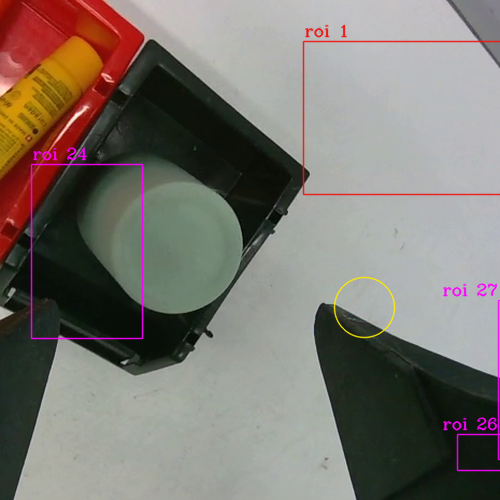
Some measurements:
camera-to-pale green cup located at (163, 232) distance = 0.18 m.
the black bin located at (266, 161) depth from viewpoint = 0.26 m.
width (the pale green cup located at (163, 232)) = 0.06 m.
